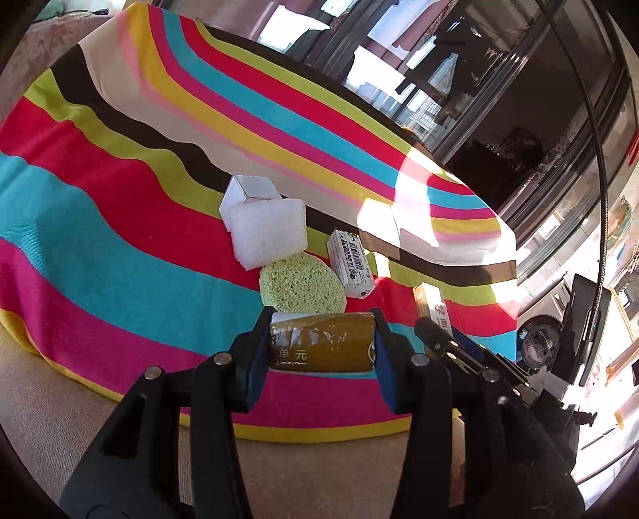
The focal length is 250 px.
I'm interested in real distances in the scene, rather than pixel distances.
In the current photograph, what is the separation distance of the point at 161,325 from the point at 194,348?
26 millimetres

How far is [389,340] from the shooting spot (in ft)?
0.296

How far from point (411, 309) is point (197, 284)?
0.796 feet

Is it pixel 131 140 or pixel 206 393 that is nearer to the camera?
pixel 206 393

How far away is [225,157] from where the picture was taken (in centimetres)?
28.7

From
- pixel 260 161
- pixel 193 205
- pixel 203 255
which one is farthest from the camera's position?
pixel 260 161

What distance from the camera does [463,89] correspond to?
2493 millimetres

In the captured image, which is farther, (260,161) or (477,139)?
(477,139)

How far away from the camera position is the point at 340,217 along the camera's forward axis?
0.347 m

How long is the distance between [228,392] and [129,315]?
0.106m

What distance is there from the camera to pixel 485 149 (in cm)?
211.3

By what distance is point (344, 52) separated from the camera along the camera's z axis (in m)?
0.429

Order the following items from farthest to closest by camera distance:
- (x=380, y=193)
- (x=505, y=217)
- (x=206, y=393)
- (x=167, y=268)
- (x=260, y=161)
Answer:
(x=505, y=217) > (x=380, y=193) > (x=260, y=161) > (x=167, y=268) > (x=206, y=393)

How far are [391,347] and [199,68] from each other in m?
0.467

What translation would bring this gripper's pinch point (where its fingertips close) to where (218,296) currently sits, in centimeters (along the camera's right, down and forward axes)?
(-7.6, 0.0, 3.6)

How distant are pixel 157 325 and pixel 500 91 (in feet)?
3.050

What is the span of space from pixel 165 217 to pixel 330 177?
28.7 cm

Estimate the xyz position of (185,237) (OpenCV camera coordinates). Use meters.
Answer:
(-0.113, -0.009, 0.183)

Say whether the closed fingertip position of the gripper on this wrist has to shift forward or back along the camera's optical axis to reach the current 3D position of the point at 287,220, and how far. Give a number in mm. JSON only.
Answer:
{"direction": "forward", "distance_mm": 51}

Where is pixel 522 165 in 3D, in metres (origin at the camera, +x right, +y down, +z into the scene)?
(1.925, -0.801, 1.694)

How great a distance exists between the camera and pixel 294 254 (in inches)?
7.92

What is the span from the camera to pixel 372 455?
5.30 inches

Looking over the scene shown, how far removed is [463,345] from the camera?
177 mm

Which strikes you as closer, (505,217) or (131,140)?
(131,140)

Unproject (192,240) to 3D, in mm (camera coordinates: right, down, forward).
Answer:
(-108, -8, 185)

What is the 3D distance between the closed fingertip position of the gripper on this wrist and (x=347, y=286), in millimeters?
99

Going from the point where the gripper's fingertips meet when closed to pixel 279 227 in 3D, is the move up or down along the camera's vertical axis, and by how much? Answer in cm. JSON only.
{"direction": "up", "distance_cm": 5.1}
